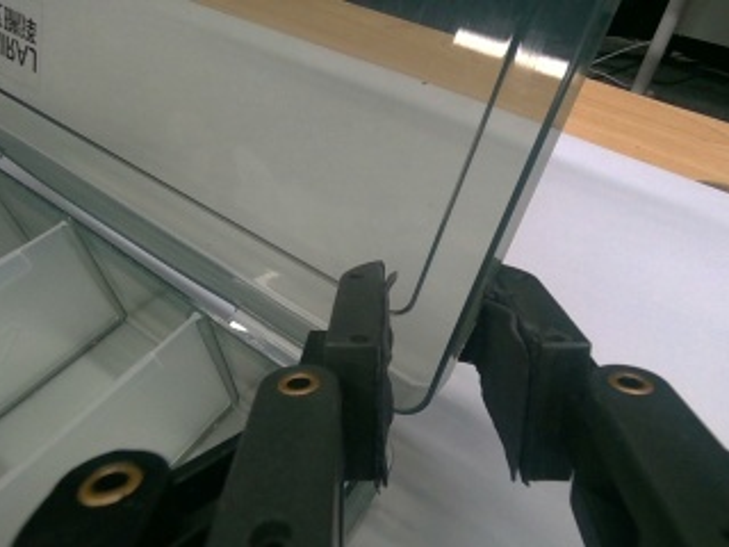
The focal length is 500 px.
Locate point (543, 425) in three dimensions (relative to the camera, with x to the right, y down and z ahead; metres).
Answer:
(0.027, 0.023, 0.074)

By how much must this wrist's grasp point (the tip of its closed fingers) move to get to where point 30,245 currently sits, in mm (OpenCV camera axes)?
(-94, -13, 10)

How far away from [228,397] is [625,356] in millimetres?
116

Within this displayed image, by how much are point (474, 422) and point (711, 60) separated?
1921 mm

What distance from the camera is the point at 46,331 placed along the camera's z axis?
0.446ft

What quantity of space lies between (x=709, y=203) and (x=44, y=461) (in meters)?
0.230

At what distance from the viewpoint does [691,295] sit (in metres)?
0.163

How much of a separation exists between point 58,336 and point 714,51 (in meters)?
1.970

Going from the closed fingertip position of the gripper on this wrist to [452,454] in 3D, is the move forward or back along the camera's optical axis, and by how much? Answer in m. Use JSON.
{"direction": "forward", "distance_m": 0.019}

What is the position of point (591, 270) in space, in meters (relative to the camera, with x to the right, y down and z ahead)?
(0.080, -0.001, 0.171)

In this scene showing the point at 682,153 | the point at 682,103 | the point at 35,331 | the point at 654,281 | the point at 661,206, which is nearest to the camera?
the point at 35,331

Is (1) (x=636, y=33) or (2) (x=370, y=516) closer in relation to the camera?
(2) (x=370, y=516)

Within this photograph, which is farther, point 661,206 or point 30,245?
point 661,206

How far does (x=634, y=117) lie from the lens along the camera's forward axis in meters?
0.269

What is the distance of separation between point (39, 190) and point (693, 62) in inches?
77.06

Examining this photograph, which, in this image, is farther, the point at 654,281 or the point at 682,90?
the point at 682,90

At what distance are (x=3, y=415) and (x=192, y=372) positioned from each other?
65 millimetres

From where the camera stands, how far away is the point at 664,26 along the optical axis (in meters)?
1.215

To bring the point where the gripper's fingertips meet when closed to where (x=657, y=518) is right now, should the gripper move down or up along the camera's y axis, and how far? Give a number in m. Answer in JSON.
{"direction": "down", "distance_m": 0.018}

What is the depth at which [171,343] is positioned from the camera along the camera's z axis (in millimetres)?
104

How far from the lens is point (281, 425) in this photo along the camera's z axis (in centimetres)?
6.0

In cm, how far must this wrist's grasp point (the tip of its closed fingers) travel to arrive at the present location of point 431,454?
4.6

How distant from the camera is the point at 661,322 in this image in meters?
0.156

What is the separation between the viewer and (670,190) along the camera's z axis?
19.8cm

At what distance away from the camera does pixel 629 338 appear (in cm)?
15.3

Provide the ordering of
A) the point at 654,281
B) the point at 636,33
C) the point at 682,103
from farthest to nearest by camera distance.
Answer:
the point at 636,33, the point at 682,103, the point at 654,281

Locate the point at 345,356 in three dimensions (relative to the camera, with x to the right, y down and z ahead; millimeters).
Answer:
(-3, 12, 70)
